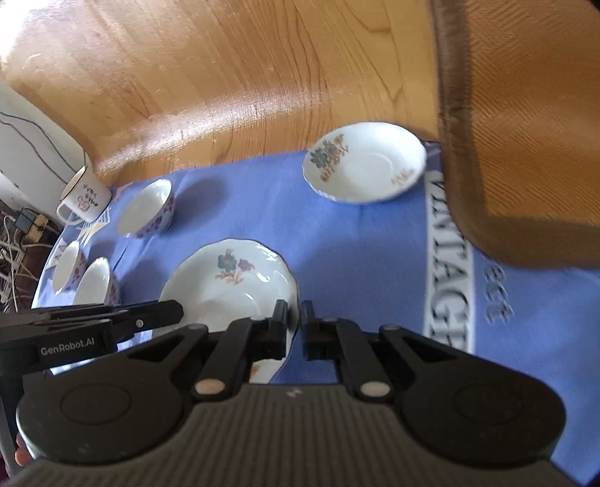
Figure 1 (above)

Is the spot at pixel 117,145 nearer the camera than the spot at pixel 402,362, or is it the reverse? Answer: spot at pixel 402,362
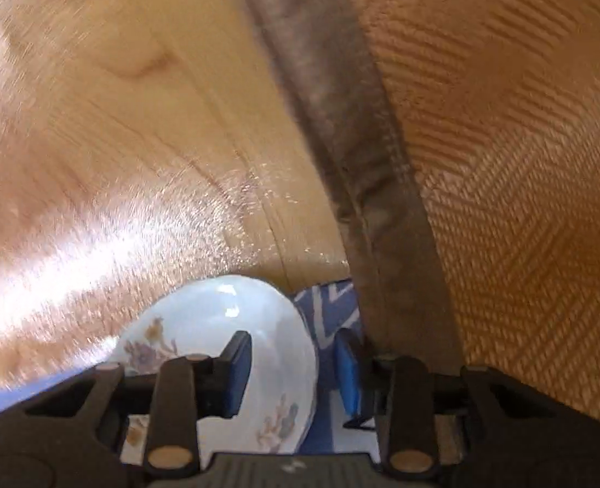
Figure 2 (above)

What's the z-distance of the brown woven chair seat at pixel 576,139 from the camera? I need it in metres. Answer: 0.150
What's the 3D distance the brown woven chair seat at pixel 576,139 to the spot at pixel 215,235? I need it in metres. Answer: 0.197
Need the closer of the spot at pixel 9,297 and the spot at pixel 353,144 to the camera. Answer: spot at pixel 353,144
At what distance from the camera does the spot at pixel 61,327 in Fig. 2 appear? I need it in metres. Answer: 0.271
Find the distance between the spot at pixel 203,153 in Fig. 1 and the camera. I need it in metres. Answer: 0.388
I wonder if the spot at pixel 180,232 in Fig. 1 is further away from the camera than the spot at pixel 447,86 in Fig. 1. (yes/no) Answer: Yes.
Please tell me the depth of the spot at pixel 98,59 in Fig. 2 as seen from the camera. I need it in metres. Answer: 0.159
